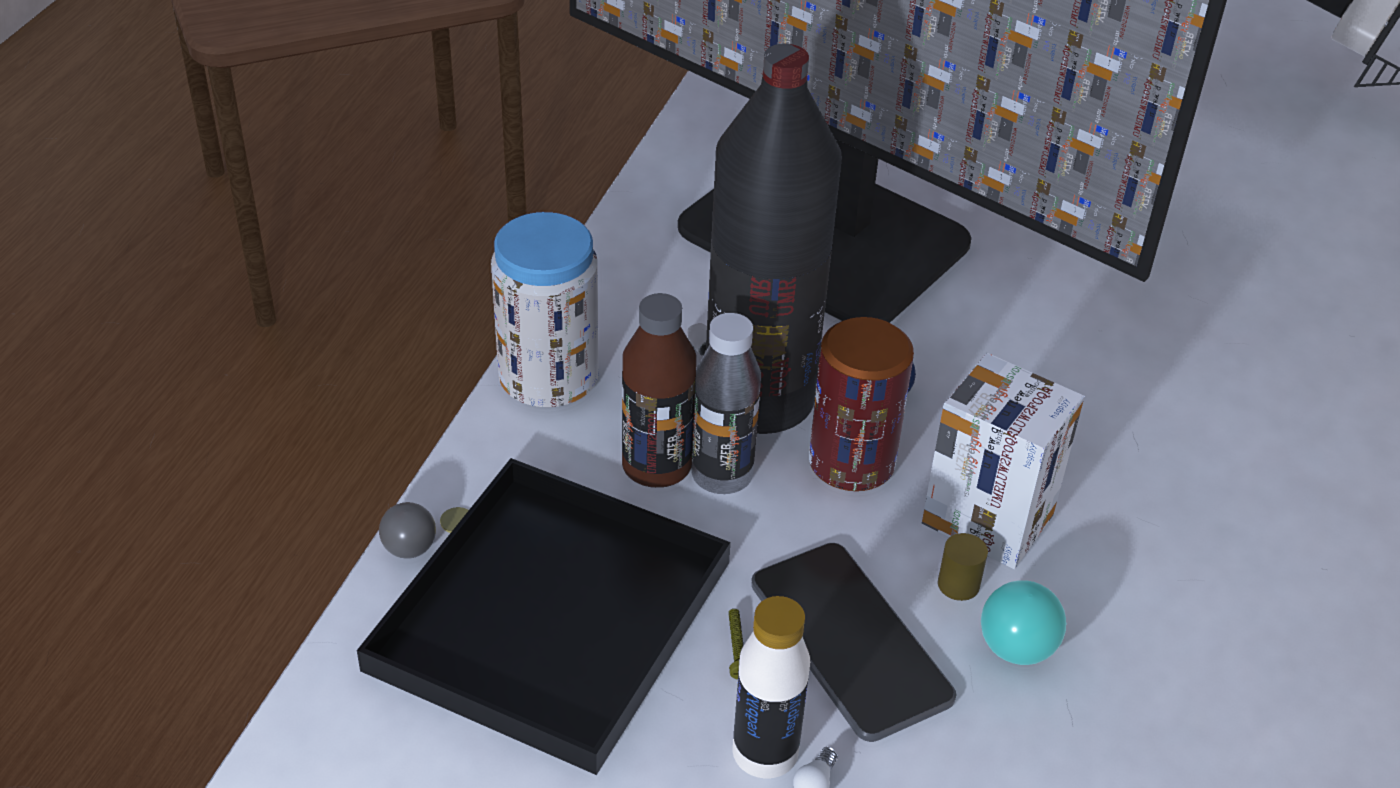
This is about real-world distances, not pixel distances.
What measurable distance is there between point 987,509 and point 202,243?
1.687 meters

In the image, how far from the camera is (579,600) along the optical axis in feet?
3.870

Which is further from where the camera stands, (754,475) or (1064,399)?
(754,475)

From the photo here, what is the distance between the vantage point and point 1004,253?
148.2 cm

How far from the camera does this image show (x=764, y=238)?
117.9 cm

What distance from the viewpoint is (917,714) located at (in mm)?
1113

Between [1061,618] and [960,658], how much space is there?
0.076 m

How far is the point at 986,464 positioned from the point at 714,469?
0.201 m

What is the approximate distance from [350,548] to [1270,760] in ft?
4.282

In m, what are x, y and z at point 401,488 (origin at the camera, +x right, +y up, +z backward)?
(-0.388, -0.123, -2.205)

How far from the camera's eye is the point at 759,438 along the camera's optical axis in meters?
1.306

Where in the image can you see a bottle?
[771, 690]

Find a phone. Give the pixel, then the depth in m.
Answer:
[858,643], 1.154 m

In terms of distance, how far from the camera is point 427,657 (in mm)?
1140

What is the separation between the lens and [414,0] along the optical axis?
2206 millimetres

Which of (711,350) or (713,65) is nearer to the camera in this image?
(711,350)

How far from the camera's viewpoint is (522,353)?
128.0 cm

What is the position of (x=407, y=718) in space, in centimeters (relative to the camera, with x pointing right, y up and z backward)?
(-19.1, -21.2, -110.7)

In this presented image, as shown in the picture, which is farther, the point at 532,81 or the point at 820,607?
the point at 532,81
